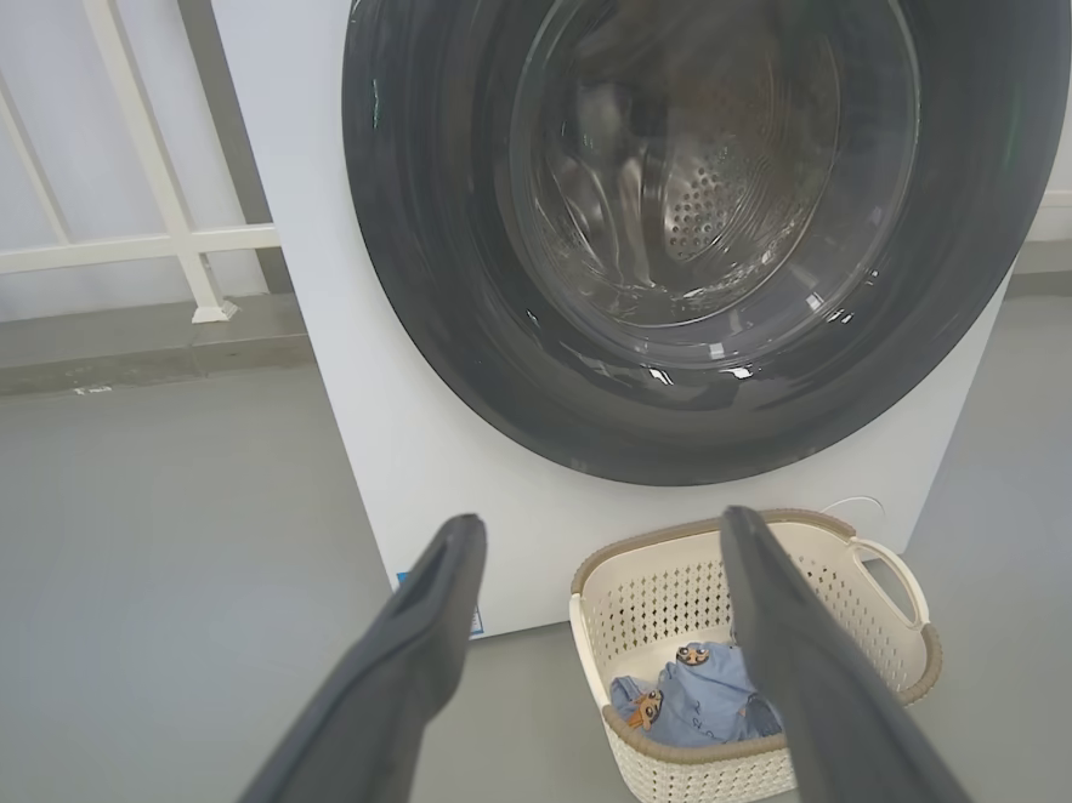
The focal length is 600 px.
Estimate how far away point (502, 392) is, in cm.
43.1
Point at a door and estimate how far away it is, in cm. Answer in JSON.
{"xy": [413, 279], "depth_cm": 37.6}
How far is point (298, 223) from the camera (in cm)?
36.7
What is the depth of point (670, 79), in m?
0.411
